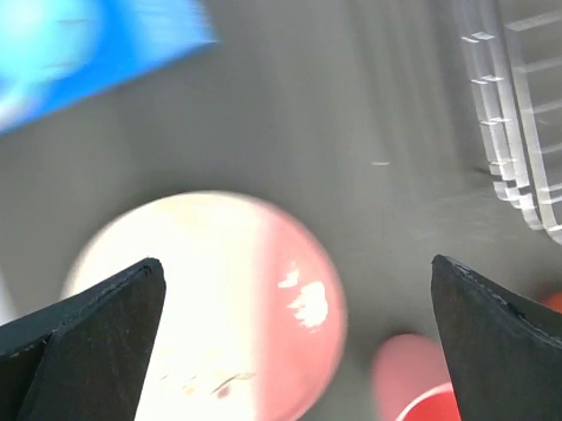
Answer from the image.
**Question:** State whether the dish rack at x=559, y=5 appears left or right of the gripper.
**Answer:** Right

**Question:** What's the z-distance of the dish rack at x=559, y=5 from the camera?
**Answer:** ~13.6 in

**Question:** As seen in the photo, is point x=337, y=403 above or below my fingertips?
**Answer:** Below

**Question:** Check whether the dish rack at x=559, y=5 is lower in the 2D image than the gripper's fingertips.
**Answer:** No

